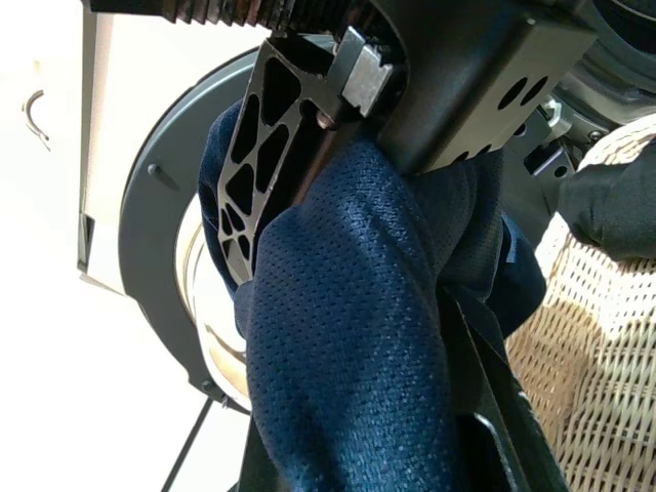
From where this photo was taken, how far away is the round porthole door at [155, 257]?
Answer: That's 0.35 metres.
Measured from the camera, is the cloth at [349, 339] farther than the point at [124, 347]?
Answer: no
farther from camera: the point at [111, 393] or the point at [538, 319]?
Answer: The point at [111, 393] is the farther one.
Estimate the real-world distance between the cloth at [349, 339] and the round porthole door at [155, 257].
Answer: About 0.32 metres.
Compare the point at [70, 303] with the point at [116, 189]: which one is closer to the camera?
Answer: The point at [116, 189] is nearer the lens.
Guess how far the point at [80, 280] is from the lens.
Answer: Maybe 1.46 metres.
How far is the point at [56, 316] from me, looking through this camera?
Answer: About 1.40 metres.
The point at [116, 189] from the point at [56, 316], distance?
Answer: About 0.95 metres, straight-line.
